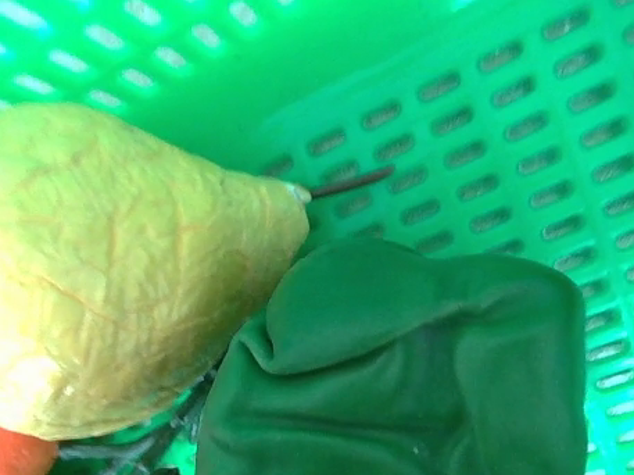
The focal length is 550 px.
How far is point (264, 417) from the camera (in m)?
0.077
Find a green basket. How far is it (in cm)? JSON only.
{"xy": [627, 195], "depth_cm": 10.0}
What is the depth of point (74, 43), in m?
0.105
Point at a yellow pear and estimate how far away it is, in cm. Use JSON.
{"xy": [88, 264], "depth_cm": 7.7}
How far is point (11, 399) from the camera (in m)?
0.077
